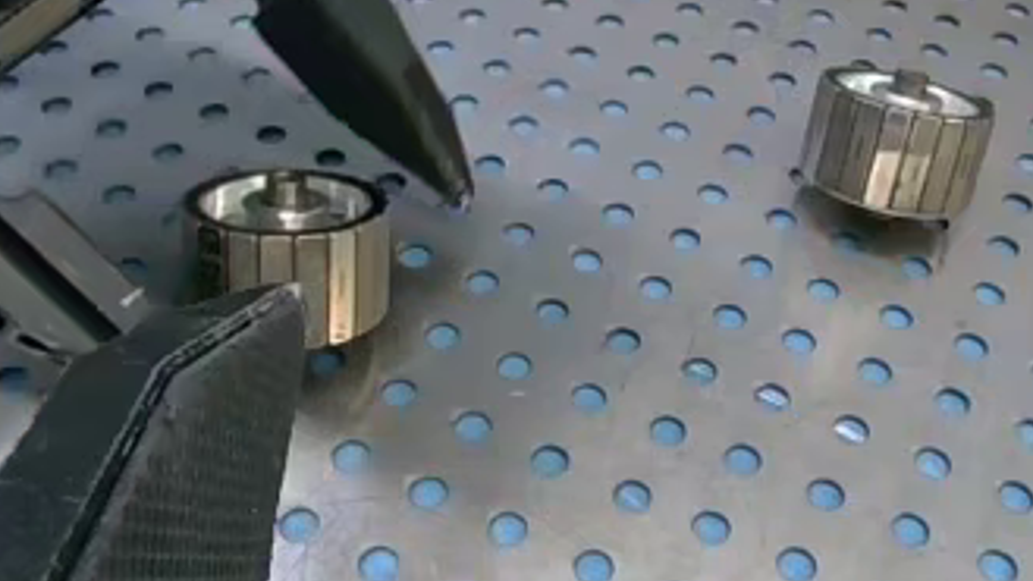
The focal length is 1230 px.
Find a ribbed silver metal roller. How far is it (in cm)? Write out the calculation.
Location: (896, 142)
Opposite edges: (811, 114), (978, 169)
Span in the image = √((978 - 811)² + (169 - 114)²) = 176 px
True span ≈ 3.5 cm
Depth = focal length · true span / span in the image = 1230 · 3.5 / 176 = 24.5 cm
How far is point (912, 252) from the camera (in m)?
0.252
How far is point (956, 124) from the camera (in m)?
0.239
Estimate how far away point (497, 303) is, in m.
0.232
